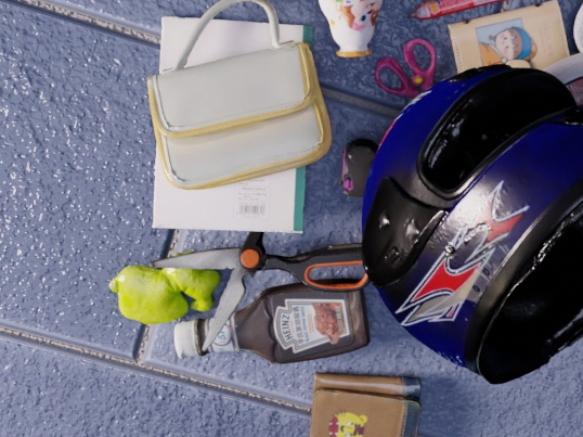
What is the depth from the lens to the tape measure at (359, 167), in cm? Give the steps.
Opposite edges: (366, 138), (348, 195)
Physical size across the view ≈ 6.0 cm
Apparent size = √((366 - 348)² + (195 - 138)²) = 60 px
Focal length ≈ 990 px
Distance from the camera = focal length × physical size / apparent size = 990 × 6.0 / 60 = 99.0 cm
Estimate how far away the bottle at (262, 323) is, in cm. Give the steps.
Opposite edges: (174, 341), (366, 312)
Physical size across the view ≈ 20.0 cm
Apparent size = √((366 - 174)² + (341 - 312)²) = 194 px
Distance from the camera = focal length × physical size / apparent size = 990 × 20.0 / 194 = 102.1 cm
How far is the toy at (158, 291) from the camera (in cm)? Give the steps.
Opposite edges: (108, 286), (213, 292)
Physical size across the view ≈ 10.7 cm
Apparent size = √((213 - 108)² + (292 - 286)²) = 105 px
Distance from the camera = focal length × physical size / apparent size = 990 × 10.7 / 105 = 100.9 cm
